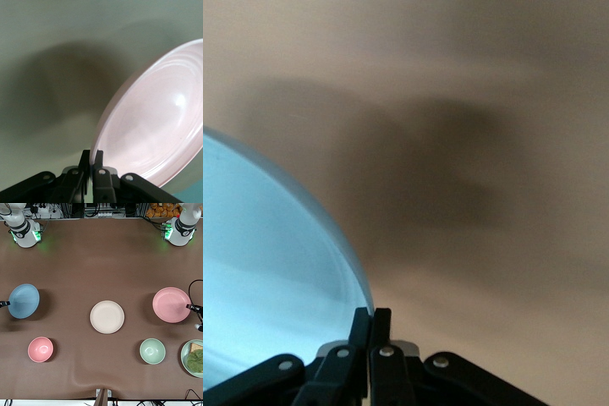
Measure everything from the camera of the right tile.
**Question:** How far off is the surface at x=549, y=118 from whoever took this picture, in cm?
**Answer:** It's roughly 17.2 centimetres from the lens.

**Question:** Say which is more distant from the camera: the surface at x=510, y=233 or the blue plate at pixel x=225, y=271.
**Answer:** The surface at x=510, y=233 is further away.

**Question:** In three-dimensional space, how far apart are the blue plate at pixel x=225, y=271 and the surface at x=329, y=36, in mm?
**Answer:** It's about 156 millimetres.

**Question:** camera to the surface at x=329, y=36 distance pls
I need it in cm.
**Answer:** The camera is 20.4 centimetres from the surface at x=329, y=36.

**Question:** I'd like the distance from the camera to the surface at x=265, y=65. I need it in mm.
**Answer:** Maybe 239 millimetres.

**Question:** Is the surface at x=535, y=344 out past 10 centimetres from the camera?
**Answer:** Yes

